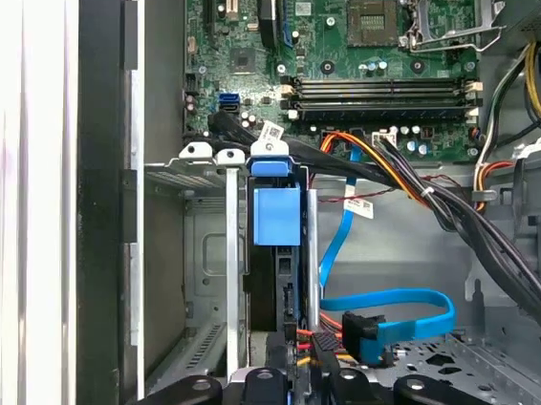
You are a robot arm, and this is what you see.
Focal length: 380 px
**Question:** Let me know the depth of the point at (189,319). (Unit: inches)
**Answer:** 12.7

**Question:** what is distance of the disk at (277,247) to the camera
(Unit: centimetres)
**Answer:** 17.7

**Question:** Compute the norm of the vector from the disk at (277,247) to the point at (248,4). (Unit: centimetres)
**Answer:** 23.9

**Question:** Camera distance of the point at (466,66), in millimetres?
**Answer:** 310

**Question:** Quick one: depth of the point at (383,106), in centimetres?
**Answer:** 30.6

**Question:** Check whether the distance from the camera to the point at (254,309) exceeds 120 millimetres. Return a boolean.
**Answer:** true

